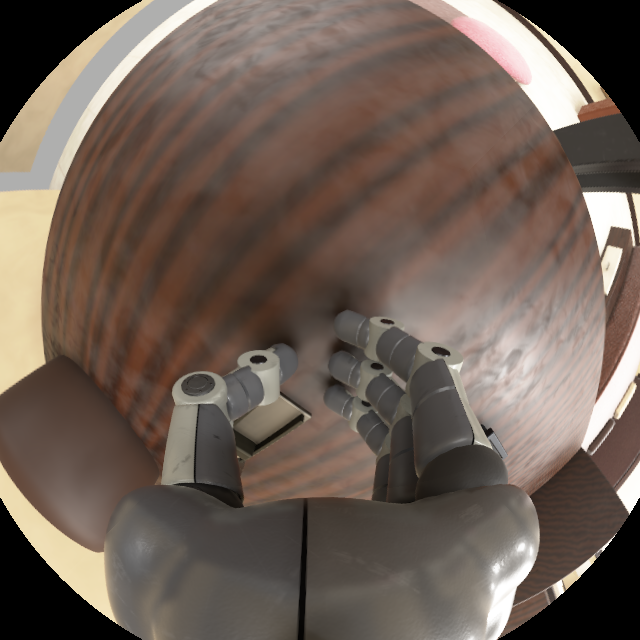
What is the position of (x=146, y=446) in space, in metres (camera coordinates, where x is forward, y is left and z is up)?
(0.234, 0.278, -0.203)

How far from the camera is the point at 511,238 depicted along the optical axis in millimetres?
128

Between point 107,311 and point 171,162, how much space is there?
0.166 m

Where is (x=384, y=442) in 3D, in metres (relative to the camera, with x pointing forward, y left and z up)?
(0.111, -0.037, -0.071)

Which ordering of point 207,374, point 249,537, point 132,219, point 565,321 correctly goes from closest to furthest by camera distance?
point 249,537
point 207,374
point 132,219
point 565,321

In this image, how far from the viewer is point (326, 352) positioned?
0.165m

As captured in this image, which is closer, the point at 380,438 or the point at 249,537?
the point at 249,537

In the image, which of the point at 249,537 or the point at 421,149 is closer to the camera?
the point at 249,537

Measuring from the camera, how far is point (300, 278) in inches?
5.78

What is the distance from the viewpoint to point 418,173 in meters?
0.119

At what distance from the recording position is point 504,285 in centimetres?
14.2

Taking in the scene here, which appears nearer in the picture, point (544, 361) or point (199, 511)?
point (199, 511)

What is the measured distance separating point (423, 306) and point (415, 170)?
10.0 cm

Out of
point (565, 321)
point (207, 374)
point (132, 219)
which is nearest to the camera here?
point (207, 374)

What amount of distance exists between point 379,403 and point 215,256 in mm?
145

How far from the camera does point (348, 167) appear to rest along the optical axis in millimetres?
121

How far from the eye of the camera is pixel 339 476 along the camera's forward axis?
0.223 meters

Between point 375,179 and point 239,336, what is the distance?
150 mm

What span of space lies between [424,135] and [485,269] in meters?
0.114

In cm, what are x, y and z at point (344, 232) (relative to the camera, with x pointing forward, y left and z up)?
(13.6, -1.6, 5.7)

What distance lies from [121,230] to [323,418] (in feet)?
0.850

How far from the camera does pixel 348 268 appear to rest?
0.472ft

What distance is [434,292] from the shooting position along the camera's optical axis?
0.147 meters
